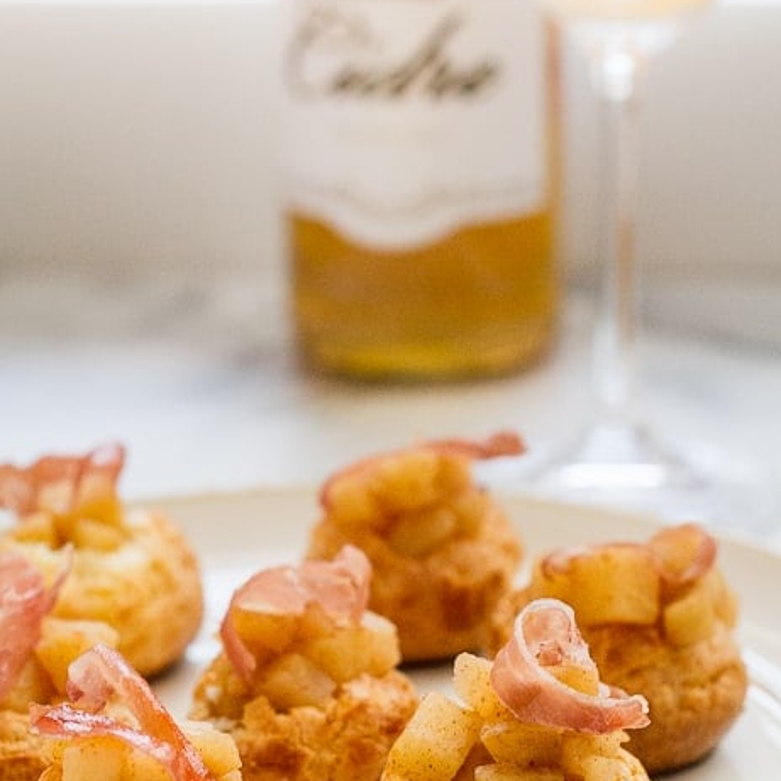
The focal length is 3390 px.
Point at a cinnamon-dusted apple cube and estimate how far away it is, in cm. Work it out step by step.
Location: (607, 585)
Edges: (541, 576), (659, 592)
Size in the image = √((659 - 541)² + (592 - 576)²) = 119 px
Physical size ≈ 2.4 cm
Depth = focal length × physical size / size in the image = 3390 × 2.4 / 119 = 68.4 cm
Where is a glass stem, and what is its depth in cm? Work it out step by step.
Location: (617, 234)
Edges: (617, 427), (620, 41)
Size in the image = √((620 - 617)² + (427 - 41)²) = 386 px
Physical size ≈ 9.8 cm
Depth = focal length × physical size / size in the image = 3390 × 9.8 / 386 = 86.1 cm
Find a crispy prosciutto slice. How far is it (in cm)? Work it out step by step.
Location: (439, 446)
Edges: (324, 481), (520, 437)
Size in the image = √((520 - 324)² + (481 - 437)²) = 201 px
Physical size ≈ 4.3 cm
Depth = focal length × physical size / size in the image = 3390 × 4.3 / 201 = 72.5 cm
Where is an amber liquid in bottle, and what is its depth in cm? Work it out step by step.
Location: (424, 300)
Edges: (295, 307), (556, 293)
Size in the image = √((556 - 295)² + (307 - 293)²) = 261 px
Physical size ≈ 7.1 cm
Depth = focal length × physical size / size in the image = 3390 × 7.1 / 261 = 92.2 cm
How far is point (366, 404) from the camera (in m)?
0.905
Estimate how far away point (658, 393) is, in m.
0.917
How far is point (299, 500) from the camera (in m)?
0.779
